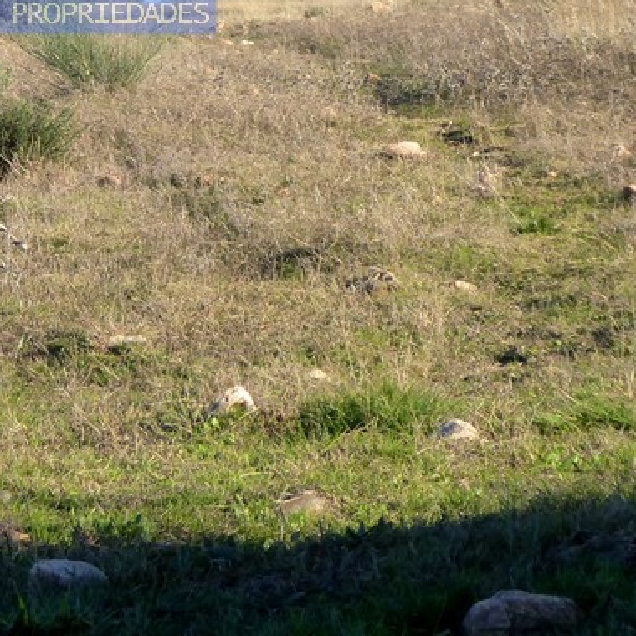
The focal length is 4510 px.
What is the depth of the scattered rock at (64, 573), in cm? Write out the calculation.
Endpoints: (29, 573), (105, 573)
True size ≈ 20.1 cm
Apparent size = 105 - 29 = 76 px
Depth = focal length · true size / apparent size = 4510 · 20.1 / 76 = 1192.8 cm
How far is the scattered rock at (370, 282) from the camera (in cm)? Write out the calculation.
Endpoints: (347, 287), (395, 275)
True size ≈ 21.9 cm
Apparent size = √((395 - 347)² + (287 - 275)²) = 49 px
Depth = focal length · true size / apparent size = 4510 · 21.9 / 49 = 2015.7 cm
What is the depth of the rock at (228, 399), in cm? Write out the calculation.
Endpoints: (206, 412), (256, 406)
True size ≈ 16.8 cm
Apparent size = √((256 - 206)² + (412 - 406)²) = 50 px
Depth = focal length · true size / apparent size = 4510 · 16.8 / 50 = 1515.4 cm
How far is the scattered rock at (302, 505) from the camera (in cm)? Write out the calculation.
Endpoints: (277, 503), (334, 503)
True size ≈ 16.8 cm
Apparent size = 334 - 277 = 57 px
Depth = focal length · true size / apparent size = 4510 · 16.8 / 57 = 1329.3 cm
